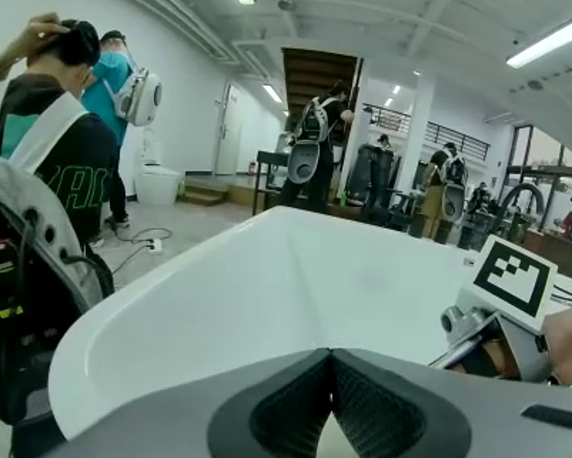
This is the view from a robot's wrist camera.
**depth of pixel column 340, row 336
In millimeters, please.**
661 mm.

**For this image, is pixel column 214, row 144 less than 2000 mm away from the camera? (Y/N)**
N

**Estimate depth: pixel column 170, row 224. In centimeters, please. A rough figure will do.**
207 cm.

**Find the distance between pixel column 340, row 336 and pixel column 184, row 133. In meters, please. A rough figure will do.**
It comes to 3.68 m.

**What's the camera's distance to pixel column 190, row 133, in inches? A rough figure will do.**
About 133 in.

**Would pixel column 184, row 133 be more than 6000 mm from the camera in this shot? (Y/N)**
N

